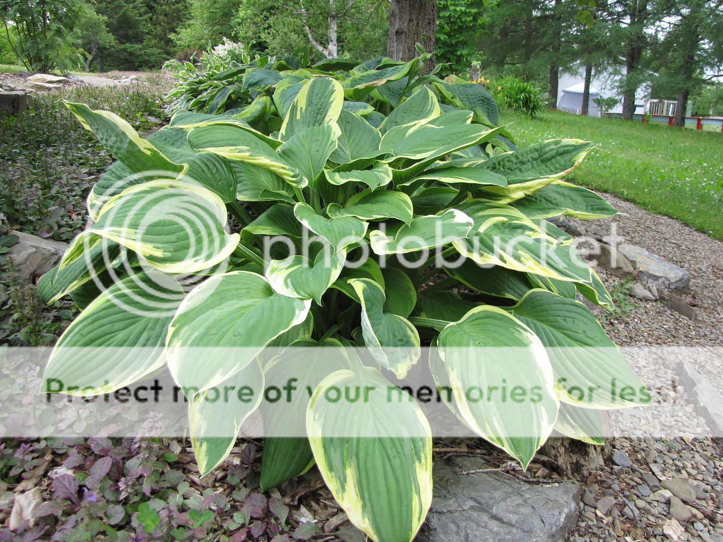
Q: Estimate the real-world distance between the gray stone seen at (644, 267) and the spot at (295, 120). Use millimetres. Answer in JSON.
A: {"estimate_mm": 1437}
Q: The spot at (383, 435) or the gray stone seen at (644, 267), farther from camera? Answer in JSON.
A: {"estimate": "gray stone seen at (644, 267)"}
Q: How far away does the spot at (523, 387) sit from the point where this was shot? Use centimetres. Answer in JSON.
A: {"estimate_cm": 167.2}
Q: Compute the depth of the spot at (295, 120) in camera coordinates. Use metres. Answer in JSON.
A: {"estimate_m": 1.913}
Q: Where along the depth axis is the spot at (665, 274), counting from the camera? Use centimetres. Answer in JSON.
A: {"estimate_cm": 233.9}
